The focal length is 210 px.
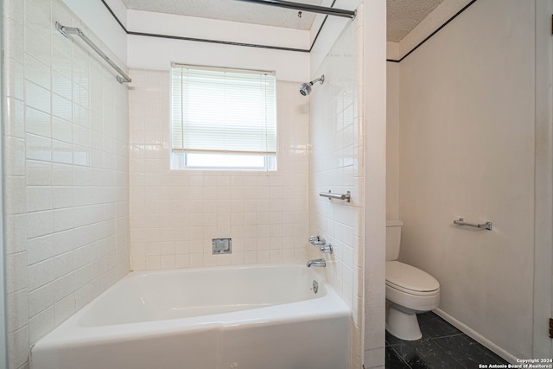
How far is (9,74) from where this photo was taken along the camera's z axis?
78 centimetres

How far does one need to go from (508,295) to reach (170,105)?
2650 millimetres

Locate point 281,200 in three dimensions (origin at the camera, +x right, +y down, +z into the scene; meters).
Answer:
(0.04, 0.14, 1.82)

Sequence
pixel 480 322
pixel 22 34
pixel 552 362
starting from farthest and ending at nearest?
1. pixel 480 322
2. pixel 552 362
3. pixel 22 34

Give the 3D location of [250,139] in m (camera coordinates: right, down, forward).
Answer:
(-0.23, -0.39, 1.80)

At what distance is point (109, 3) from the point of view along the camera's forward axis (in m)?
1.38

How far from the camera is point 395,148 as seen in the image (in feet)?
7.11

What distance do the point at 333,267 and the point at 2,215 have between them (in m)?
1.52

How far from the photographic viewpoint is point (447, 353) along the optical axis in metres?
1.36

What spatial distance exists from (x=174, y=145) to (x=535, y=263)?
242 centimetres

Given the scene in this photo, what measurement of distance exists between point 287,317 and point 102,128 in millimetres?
1544

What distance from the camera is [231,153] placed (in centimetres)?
177

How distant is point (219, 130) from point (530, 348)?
2.42m

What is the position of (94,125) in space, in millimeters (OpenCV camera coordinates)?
(-1077, -348, 1237)

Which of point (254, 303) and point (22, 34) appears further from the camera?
point (254, 303)

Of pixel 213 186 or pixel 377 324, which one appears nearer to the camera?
pixel 377 324

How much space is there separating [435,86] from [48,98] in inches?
100.0

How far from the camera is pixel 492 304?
137cm

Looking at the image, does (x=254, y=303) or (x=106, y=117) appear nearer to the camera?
(x=106, y=117)

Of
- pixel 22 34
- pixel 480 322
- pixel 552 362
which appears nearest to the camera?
pixel 22 34

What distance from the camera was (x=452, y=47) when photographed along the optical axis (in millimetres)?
1612

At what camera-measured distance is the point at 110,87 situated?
139 cm

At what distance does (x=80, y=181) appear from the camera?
1.13m
